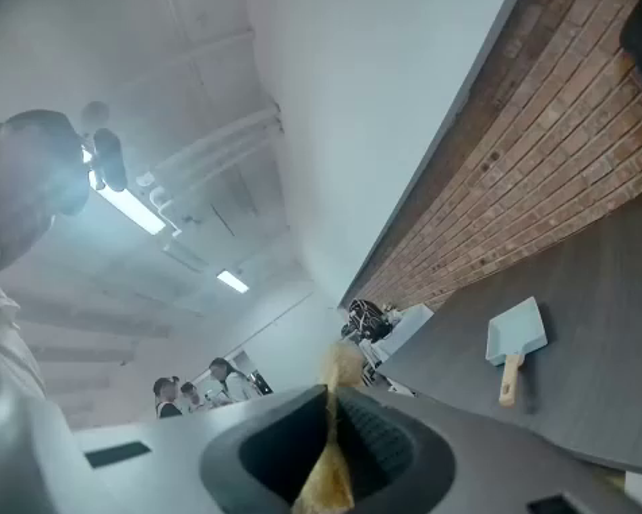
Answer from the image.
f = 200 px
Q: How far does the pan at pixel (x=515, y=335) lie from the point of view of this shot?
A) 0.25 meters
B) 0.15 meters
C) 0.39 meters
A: C
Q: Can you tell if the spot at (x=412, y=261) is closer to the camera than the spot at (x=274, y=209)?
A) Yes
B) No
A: A
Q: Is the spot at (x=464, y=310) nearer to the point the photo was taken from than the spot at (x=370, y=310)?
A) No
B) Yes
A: B
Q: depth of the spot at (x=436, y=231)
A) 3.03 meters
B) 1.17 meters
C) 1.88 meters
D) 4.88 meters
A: B
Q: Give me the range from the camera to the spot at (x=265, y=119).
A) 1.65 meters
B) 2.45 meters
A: A
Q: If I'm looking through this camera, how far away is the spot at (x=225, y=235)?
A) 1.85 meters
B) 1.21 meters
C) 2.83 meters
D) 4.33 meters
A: C
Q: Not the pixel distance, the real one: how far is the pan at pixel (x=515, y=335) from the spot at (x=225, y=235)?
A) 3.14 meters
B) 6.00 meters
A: A
